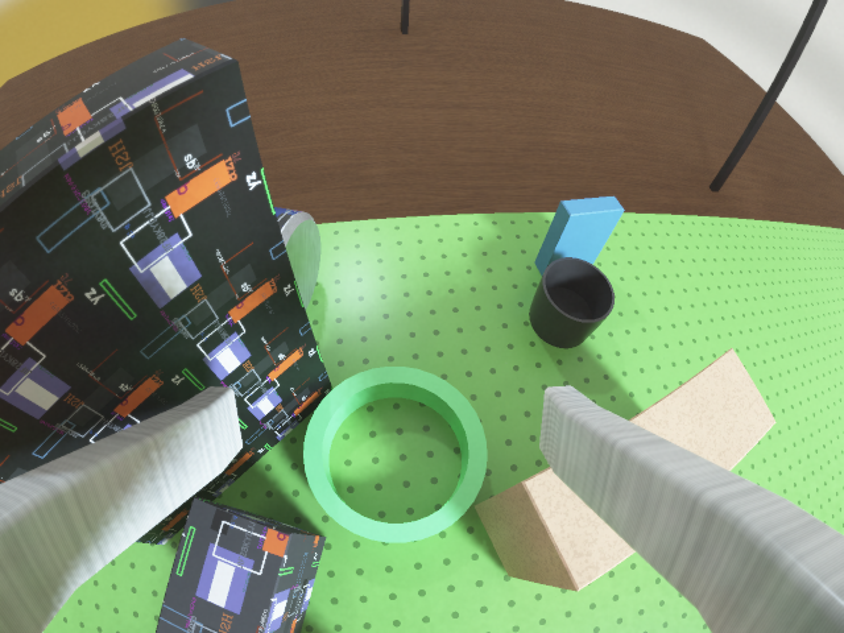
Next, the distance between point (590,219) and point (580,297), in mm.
58mm
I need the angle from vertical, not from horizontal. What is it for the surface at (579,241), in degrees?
0°
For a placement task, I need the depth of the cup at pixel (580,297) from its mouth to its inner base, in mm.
30mm
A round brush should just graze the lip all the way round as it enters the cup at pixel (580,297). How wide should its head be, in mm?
46mm
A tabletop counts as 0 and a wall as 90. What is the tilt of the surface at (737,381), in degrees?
0°
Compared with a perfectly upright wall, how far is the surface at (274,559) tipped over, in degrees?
88°
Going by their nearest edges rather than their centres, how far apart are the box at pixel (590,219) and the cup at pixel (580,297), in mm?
12mm
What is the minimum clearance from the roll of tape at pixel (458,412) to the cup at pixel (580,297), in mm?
76mm
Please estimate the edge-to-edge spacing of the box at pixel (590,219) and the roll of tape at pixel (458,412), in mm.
121mm
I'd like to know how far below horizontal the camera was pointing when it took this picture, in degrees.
59°
